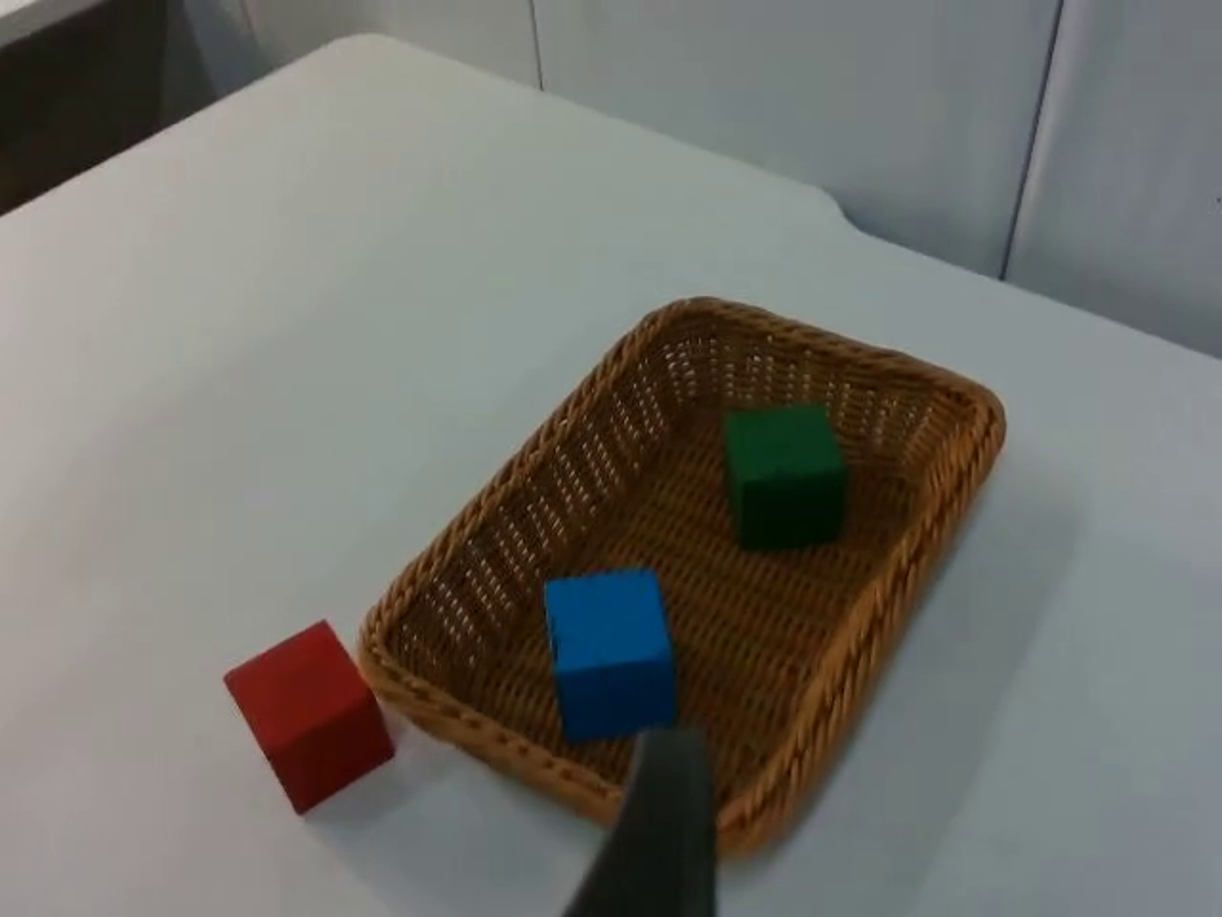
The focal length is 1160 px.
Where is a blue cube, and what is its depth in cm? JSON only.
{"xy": [613, 663], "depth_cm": 46.7}
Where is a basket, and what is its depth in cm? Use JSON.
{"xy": [783, 639], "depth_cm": 53.4}
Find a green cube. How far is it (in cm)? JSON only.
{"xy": [787, 472], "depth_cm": 53.6}
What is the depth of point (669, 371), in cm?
62.7
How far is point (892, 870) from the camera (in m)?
0.466
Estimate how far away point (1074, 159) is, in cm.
67.6
